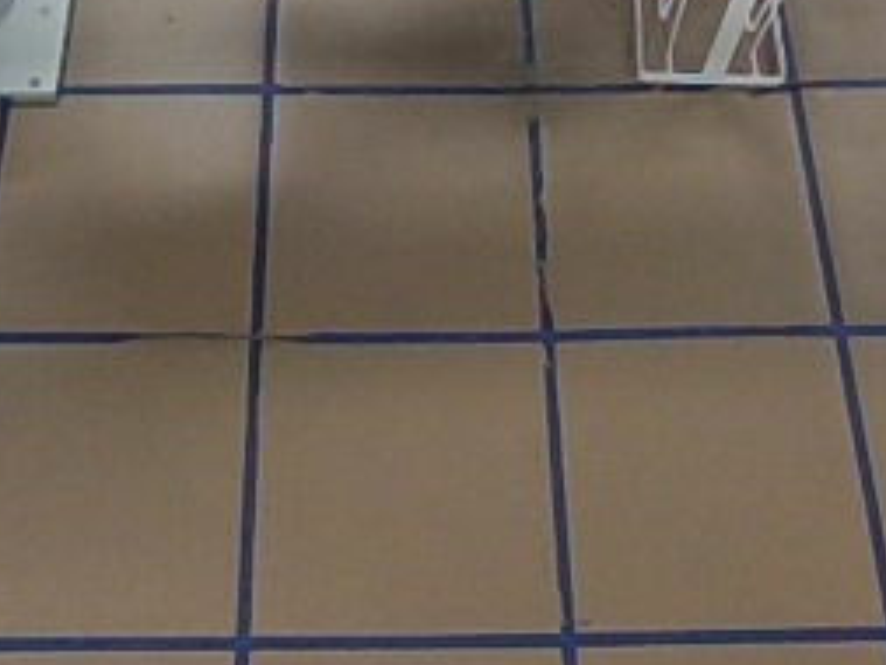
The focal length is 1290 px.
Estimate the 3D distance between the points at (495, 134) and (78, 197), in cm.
37.2
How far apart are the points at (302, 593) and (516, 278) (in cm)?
30.6
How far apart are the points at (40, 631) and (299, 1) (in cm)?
59.5
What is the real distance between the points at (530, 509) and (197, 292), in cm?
32.5
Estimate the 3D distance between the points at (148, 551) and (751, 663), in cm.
45.1
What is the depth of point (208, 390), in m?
1.04
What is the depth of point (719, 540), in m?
0.98
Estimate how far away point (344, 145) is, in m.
1.15
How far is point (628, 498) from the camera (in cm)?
99.3
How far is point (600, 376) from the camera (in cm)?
104.4
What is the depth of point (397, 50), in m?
1.21
